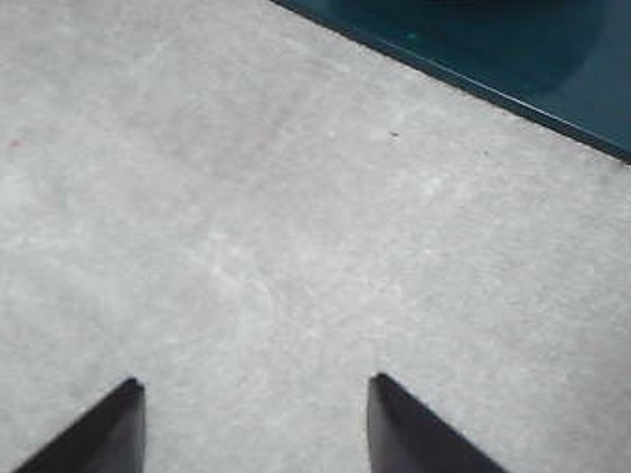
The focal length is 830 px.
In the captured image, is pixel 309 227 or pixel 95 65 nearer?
pixel 309 227

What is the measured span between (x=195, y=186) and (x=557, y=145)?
0.136m

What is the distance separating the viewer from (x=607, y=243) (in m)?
0.293

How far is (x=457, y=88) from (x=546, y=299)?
0.286ft

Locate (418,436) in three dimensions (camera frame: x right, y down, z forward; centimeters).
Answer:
(1.2, 2.4, 10.3)

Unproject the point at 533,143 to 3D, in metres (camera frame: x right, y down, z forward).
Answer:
(0.079, -0.034, 0.309)

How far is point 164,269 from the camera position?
1.041 ft

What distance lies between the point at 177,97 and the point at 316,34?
0.063 meters

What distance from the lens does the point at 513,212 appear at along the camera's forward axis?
0.302m

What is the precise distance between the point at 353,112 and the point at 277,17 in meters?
0.057

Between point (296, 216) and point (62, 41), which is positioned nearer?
point (296, 216)

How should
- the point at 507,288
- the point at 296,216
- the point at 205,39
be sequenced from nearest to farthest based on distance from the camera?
the point at 507,288 < the point at 296,216 < the point at 205,39

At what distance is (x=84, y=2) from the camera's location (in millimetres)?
366

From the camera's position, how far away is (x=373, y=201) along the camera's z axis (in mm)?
312

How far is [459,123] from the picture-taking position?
0.317 m

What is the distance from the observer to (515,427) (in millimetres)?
279

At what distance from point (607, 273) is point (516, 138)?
58mm

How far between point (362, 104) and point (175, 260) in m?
0.095

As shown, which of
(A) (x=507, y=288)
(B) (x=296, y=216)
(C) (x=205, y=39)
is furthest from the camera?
(C) (x=205, y=39)

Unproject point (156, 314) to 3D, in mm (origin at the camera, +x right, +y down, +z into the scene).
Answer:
(-60, 29, 312)

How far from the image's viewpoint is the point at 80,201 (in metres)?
0.333

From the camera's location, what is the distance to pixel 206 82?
342 millimetres
